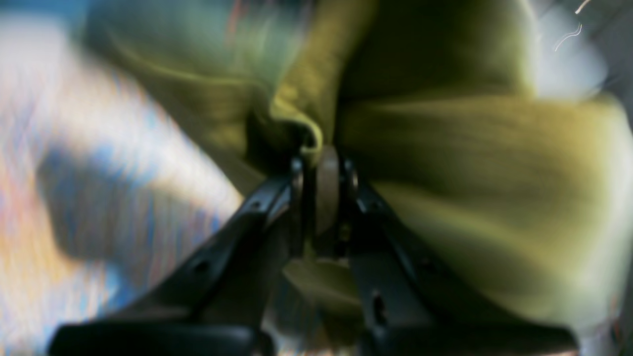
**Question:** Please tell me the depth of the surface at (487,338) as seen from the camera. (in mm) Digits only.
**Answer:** 39

